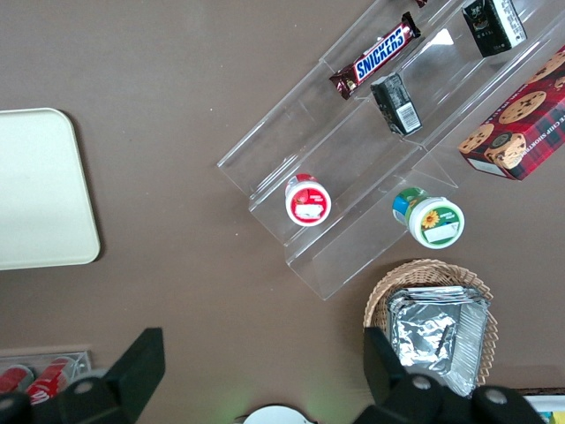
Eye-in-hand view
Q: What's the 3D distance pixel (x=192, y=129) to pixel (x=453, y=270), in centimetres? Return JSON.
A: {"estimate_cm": 48.5}
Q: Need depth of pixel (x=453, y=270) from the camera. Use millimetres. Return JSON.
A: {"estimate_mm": 593}
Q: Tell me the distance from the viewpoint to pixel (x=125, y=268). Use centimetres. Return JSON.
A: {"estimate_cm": 60.2}
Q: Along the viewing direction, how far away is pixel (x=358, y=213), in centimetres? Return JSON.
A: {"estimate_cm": 57.2}
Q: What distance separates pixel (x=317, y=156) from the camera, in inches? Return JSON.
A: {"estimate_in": 22.1}
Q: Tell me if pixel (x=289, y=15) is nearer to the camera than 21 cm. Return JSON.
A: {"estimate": false}
